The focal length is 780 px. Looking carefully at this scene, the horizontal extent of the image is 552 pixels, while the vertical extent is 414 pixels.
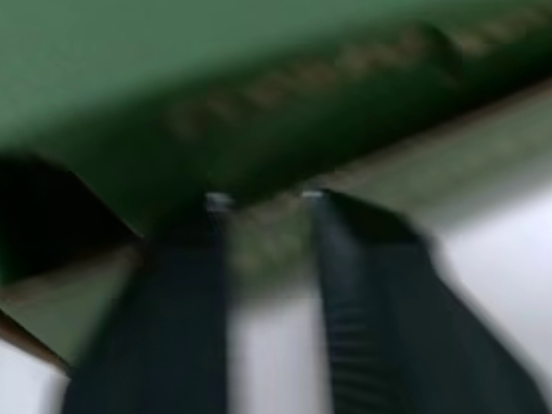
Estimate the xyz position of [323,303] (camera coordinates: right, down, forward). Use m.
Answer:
(0.005, 0.011, 0.089)

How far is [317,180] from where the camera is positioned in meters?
0.111

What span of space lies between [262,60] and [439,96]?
3.3 centimetres

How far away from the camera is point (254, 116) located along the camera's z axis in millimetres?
93

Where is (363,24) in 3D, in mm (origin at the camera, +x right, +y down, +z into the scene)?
(10, -21, 91)

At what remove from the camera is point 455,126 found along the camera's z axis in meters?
0.115

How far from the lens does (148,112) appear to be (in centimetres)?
8.3

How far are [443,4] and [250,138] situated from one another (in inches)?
1.12

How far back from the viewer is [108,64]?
0.264 feet

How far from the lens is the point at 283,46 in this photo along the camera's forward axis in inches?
3.46

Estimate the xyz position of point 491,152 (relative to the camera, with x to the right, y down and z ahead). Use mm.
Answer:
(34, -9, 125)

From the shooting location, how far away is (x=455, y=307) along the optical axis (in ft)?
0.249

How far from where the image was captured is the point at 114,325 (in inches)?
2.72

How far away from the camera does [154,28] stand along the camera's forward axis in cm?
8.4
